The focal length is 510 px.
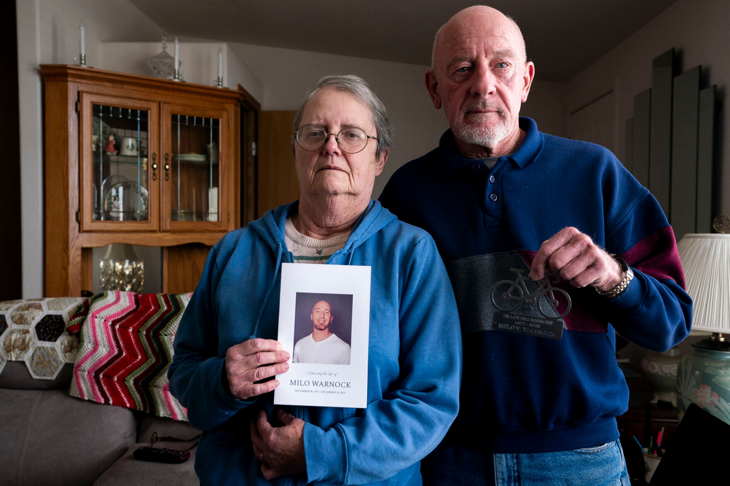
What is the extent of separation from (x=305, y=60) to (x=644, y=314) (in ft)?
13.7

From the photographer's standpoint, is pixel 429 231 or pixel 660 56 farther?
pixel 660 56

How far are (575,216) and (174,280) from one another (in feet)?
10.6

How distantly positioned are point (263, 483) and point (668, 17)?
3.16m

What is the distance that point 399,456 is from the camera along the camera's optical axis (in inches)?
33.9

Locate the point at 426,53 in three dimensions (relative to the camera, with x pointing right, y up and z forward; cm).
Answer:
(52, 160, 428)

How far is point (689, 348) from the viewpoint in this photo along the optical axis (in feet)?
8.21

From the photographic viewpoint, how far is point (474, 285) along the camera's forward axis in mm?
1040

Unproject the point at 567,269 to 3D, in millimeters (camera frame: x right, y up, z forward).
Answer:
(337, -45, 845)

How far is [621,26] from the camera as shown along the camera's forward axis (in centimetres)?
316

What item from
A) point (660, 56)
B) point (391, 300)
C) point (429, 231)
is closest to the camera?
point (391, 300)

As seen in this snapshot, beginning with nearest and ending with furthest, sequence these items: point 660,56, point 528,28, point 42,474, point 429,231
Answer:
point 429,231
point 42,474
point 660,56
point 528,28

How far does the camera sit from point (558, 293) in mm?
995

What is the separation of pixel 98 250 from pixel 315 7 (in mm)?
2176

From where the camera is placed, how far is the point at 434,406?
35.3 inches

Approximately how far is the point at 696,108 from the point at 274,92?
3271 millimetres

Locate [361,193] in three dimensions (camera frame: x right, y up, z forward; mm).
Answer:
(-7, 104, 1063)

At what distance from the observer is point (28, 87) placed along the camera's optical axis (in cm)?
295

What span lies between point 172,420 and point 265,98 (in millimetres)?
3154

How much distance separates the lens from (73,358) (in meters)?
2.17

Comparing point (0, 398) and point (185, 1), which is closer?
point (0, 398)

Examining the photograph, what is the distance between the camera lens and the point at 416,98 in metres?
4.69

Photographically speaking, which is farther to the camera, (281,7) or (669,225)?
(281,7)
